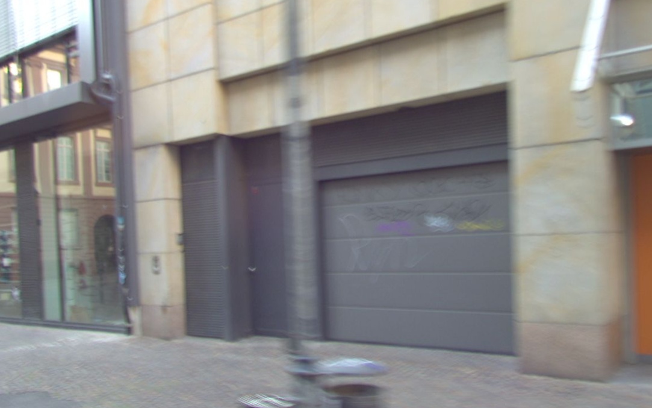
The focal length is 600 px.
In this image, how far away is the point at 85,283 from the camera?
1189cm

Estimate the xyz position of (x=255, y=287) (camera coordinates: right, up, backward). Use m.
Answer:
(-1.12, -1.27, -9.35)

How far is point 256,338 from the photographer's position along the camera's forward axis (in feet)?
30.6

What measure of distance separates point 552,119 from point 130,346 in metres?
7.08

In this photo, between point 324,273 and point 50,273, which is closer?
point 324,273

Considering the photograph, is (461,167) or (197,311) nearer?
(461,167)

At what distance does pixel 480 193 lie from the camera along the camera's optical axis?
7.48m

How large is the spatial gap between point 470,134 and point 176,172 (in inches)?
191

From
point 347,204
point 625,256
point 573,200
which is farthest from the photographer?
point 347,204

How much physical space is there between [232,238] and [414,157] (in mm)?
3050

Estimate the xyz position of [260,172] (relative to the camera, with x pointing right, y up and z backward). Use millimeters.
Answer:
(-1011, 475, -9344)

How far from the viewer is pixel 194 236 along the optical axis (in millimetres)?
9711

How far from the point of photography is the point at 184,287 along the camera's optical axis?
32.1ft

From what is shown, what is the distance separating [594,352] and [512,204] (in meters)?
2.00

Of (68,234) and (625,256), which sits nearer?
(625,256)

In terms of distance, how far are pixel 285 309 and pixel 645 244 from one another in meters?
4.86

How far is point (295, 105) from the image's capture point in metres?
2.92

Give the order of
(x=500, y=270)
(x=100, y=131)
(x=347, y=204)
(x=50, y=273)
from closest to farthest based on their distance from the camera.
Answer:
(x=500, y=270), (x=347, y=204), (x=100, y=131), (x=50, y=273)

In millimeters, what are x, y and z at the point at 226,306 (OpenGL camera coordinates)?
(-1523, -1506, -8983)

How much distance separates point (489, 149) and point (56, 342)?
768cm

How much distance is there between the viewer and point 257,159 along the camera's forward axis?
9.43 m

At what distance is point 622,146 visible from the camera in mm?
6317

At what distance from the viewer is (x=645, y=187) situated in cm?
668
